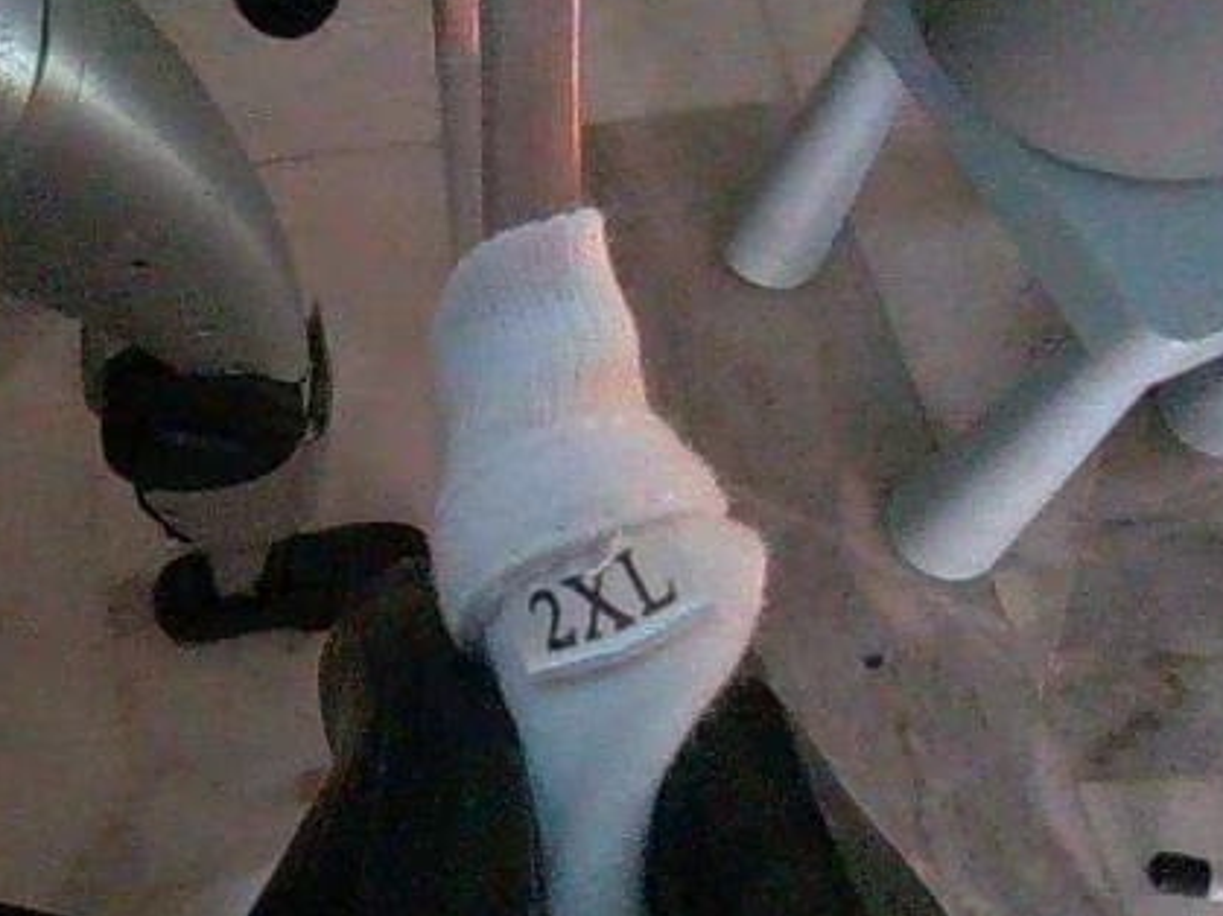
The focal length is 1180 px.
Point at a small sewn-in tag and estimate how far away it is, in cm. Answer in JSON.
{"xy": [623, 599], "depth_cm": 7.0}
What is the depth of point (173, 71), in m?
0.339
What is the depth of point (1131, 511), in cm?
84.9
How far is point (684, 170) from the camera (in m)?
0.941
